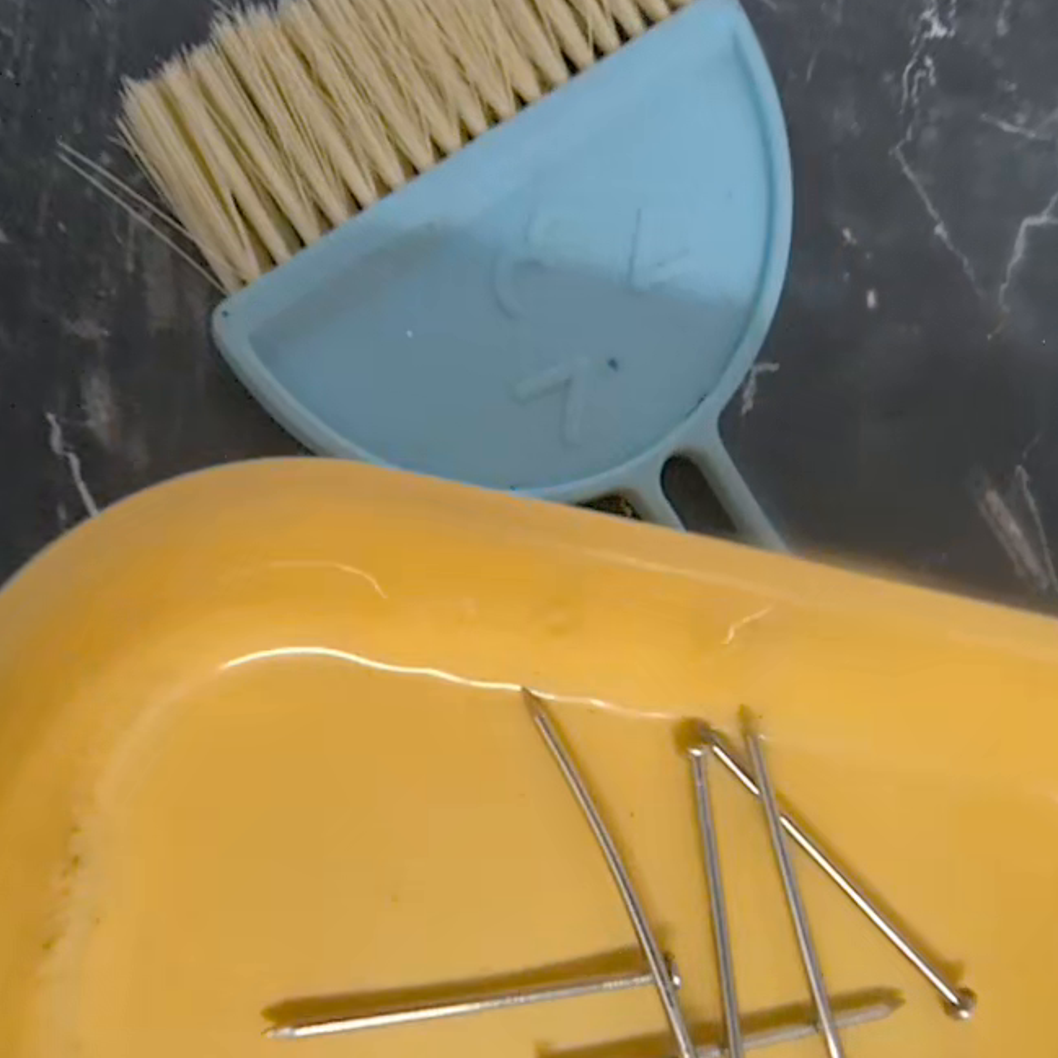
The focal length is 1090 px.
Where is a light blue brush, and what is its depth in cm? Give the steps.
Position in the image: (471, 163)
Opposite edges: (271, 410), (783, 127)
Span in the image = sqrt((783 - 271)^2 + (410 - 127)^2) = 585 px
True span: about 11.3 cm
Distance = focal length * true span / span in the image = 1090 * 11.3 / 585 = 21.1 cm
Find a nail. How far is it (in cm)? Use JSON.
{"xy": [537, 726], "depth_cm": 20.0}
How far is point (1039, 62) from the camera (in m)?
0.24
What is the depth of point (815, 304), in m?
0.22
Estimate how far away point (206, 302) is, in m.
0.20
